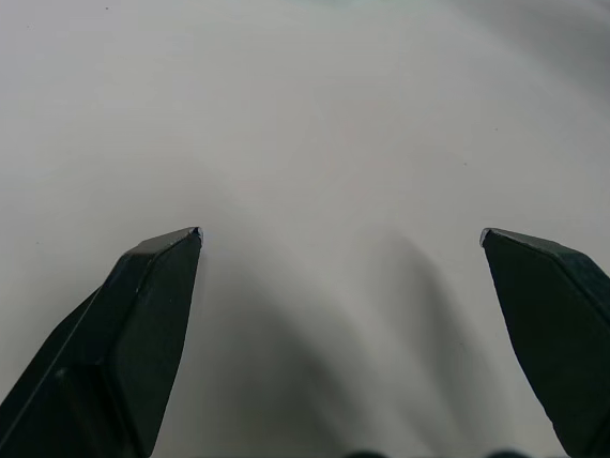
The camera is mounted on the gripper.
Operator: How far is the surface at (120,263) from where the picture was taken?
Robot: It's roughly 75 mm from the lens.
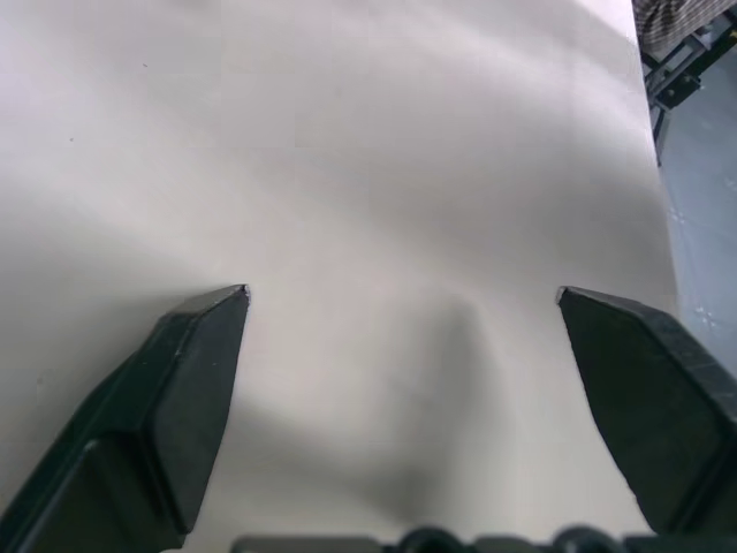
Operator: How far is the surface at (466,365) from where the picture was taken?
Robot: It's roughly 112 mm from the lens.
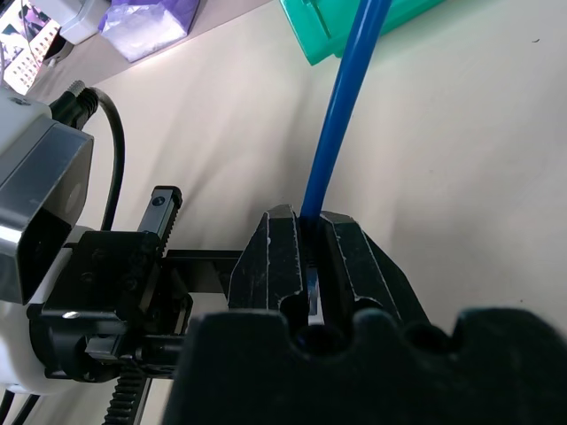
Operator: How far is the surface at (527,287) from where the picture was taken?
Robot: It's roughly 114 mm from the lens.
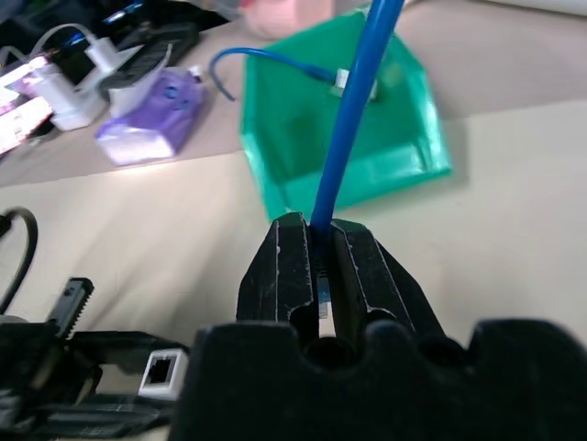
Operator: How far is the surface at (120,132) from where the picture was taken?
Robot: It's roughly 388 mm from the lens.
